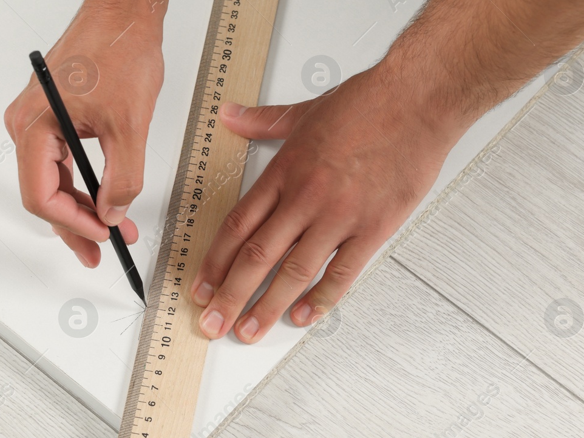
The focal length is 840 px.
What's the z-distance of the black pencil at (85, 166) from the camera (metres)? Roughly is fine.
~0.55 metres
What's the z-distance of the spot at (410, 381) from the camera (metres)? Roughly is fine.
~0.67 metres
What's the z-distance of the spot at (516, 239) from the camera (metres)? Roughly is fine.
~0.70 metres
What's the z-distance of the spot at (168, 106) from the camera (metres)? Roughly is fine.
~0.68 metres
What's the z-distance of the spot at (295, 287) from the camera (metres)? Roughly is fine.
~0.63 metres
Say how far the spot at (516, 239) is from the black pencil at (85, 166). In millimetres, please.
~380 millimetres
